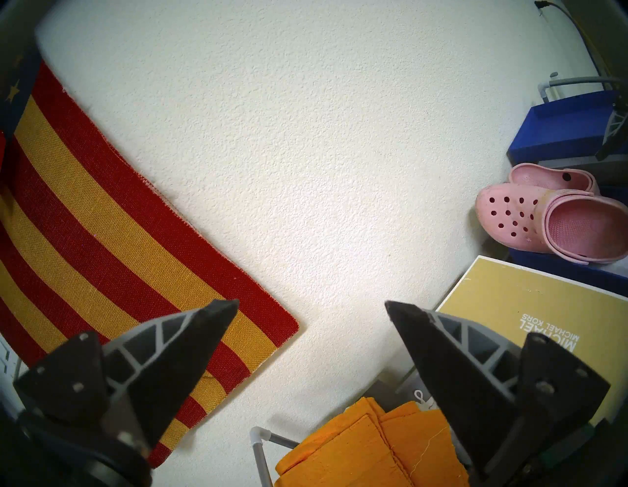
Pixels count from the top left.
Compute the depth of the surface at <180, 206> in camera coordinates.
1. 0.276 m
2. 0.527 m
3. 0.075 m
4. 0.144 m
1
Find the real distance, not the image one, between the surface at <180, 206> and the surface at <135, 272>.
1. 0.020 m
2. 0.034 m
3. 0.097 m
4. 0.058 m
3
What is the depth value of the surface at <200, 82>?
1. 0.135 m
2. 0.481 m
3. 0.254 m
4. 0.071 m
3
is the camera less than 0.53 m away from the surface at <354, 64>
1. Yes
2. No
1
Tell me the distance between the camera and the surface at <231, 213>.
1. 0.138 m
2. 0.295 m
2
What distance separates the surface at <231, 213> from the surface at <200, 82>?
1. 0.161 m
2. 0.308 m
1
depth check: the surface at <210, 47> vs the surface at <396, 240>, which is farther
1. the surface at <210, 47>
2. the surface at <396, 240>
2
Has the surface at <135, 272> got more than 0.4 m of space between it and the camera?
1. Yes
2. No
2
